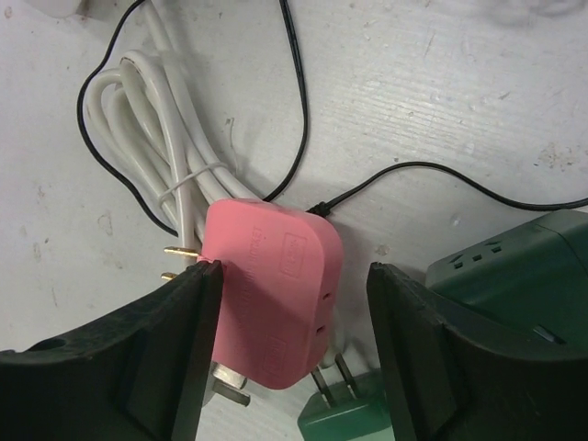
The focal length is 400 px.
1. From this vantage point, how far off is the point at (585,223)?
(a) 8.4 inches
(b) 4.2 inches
b
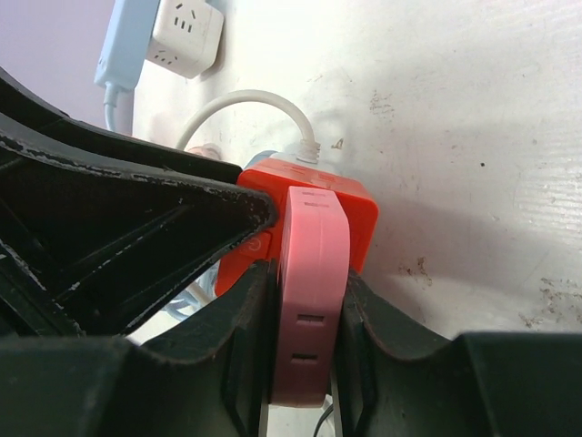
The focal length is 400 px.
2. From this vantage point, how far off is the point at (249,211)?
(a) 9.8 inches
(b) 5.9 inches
b
